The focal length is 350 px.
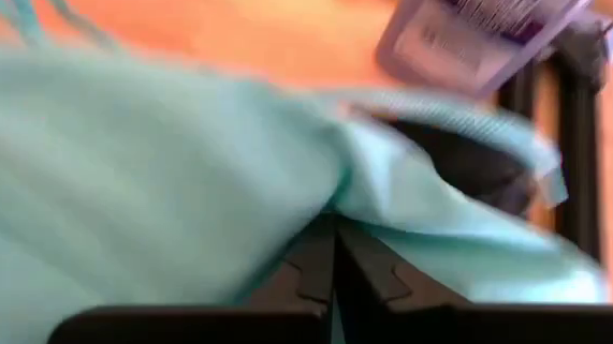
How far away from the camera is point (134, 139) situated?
0.14 meters

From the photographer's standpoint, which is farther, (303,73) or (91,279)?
(303,73)

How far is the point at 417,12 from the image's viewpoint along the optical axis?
22.7cm

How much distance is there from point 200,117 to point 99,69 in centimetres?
5.4

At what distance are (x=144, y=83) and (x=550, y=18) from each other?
8.39 inches

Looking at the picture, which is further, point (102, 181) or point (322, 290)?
point (102, 181)

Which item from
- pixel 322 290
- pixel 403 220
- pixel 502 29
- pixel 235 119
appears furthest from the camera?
pixel 502 29

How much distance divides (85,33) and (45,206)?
0.503 feet

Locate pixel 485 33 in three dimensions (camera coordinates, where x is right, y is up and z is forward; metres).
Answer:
(0.108, 0.083, 0.210)

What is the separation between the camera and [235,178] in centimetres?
12.5

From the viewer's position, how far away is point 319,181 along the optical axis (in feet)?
0.37

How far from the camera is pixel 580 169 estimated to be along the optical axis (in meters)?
0.25

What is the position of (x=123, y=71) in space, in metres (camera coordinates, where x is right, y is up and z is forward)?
(-0.077, 0.043, 0.145)

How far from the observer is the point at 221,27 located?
0.26 meters

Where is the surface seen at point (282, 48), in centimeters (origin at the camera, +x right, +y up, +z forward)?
(-1.8, 9.2, 26.0)

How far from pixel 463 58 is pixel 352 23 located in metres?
0.10

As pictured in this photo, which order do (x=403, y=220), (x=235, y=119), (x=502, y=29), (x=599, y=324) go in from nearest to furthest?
1. (x=599, y=324)
2. (x=403, y=220)
3. (x=235, y=119)
4. (x=502, y=29)

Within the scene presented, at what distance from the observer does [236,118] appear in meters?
0.13

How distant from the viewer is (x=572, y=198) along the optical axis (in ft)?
0.80

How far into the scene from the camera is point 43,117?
0.15 meters

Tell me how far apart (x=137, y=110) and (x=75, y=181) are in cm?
3.8

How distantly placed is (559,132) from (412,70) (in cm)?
12.4

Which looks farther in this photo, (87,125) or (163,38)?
(163,38)
